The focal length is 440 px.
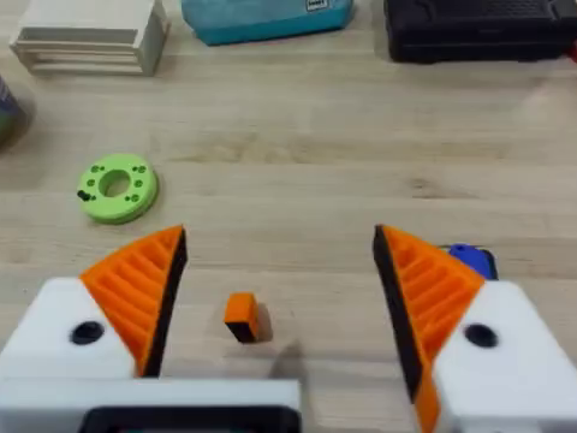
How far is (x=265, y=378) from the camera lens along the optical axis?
42.4 cm

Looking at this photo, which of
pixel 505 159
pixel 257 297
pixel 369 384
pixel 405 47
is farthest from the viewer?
pixel 405 47

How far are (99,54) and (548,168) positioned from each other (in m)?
0.594

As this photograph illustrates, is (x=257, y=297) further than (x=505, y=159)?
No

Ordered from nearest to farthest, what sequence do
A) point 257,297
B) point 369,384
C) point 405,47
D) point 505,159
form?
point 369,384, point 257,297, point 505,159, point 405,47

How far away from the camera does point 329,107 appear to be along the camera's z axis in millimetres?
567

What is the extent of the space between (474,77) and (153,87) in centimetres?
42.9

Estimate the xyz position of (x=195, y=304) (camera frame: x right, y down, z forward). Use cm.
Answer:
(-9.7, 9.2, 45.7)

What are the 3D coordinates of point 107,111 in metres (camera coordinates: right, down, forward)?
(-0.243, -0.141, 0.580)

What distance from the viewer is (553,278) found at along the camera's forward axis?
1.496 feet

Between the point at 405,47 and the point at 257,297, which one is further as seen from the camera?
the point at 405,47

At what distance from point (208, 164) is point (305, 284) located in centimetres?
19.2

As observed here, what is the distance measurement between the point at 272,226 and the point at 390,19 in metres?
0.315

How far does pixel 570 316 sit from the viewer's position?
1.437ft

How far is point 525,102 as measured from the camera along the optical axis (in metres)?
0.558

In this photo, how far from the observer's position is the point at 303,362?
0.429 meters

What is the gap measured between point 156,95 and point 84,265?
0.248 meters

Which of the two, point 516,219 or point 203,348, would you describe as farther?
point 516,219

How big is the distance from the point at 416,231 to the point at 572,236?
0.530ft

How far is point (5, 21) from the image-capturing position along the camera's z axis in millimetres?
674

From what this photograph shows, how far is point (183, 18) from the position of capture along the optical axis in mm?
658

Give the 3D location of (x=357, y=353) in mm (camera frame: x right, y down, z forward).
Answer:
(67, 132, 431)

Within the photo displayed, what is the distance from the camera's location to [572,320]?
437mm
